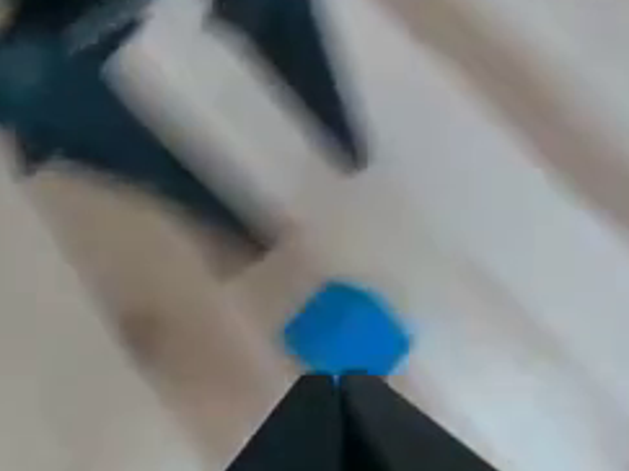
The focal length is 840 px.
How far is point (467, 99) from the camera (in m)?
0.336
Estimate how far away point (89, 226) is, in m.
0.338
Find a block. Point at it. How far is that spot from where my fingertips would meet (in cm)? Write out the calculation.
Where the fingertips would meet: pixel (338, 411), depth ≈ 10.9 cm
Block: pixel (342, 335), depth ≈ 30.0 cm
Forward = object depth - fingertip depth = 30.0 - 10.9 = 19.1 cm
Right of the fingertips ≈ 2.0 cm
Down from the fingertips ≈ 0.5 cm
Distance = sqrt(forward^2 + right^2 + down^2) = sqrt(19.1^2 + 2.0^2 + 0.5^2) = 19.2 cm
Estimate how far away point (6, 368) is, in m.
0.320
